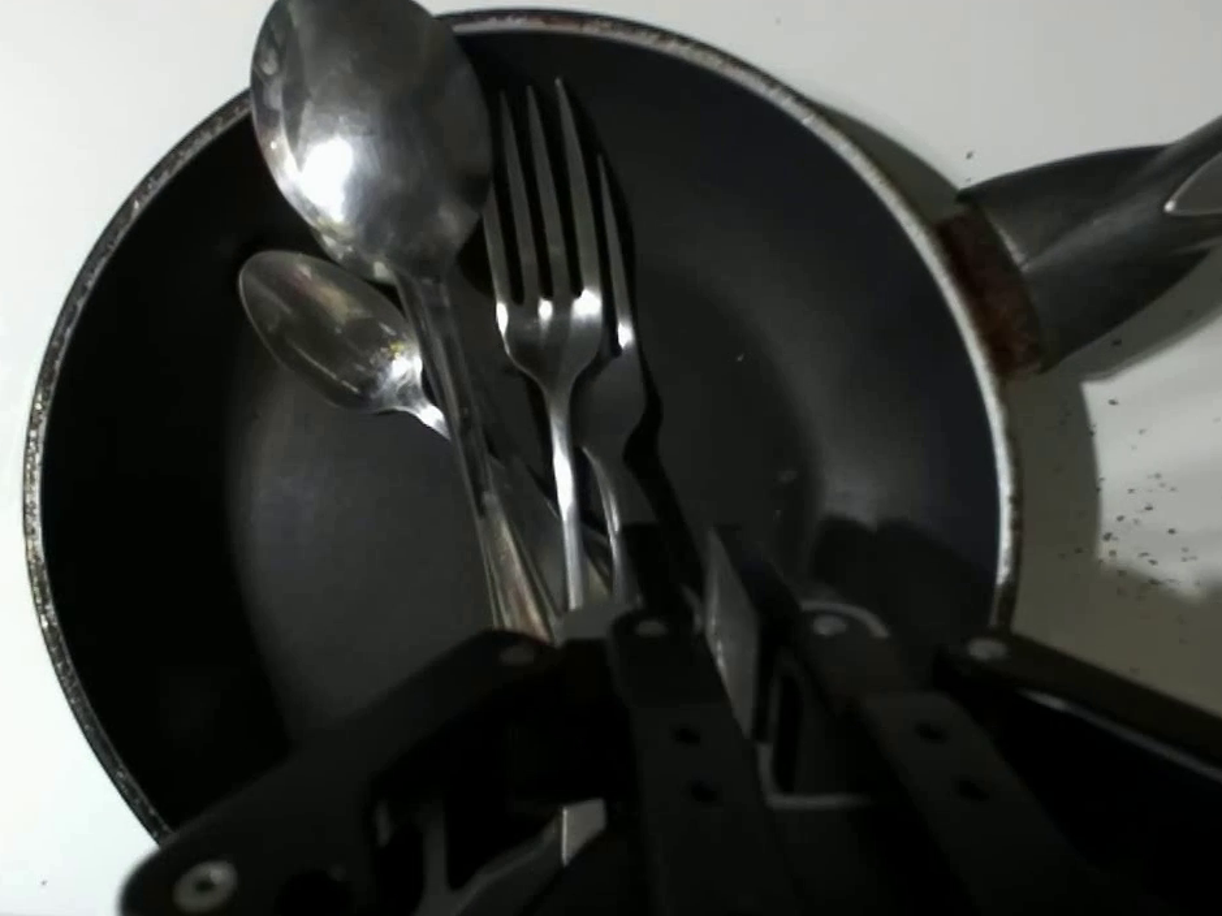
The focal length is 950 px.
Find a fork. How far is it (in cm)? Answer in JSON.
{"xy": [549, 323], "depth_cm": 21.5}
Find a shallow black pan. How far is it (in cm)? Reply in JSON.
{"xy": [255, 561], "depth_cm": 23.4}
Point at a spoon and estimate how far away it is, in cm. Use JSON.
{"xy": [371, 115], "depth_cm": 18.7}
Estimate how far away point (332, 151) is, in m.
0.19
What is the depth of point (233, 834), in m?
0.09
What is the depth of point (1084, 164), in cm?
18.2
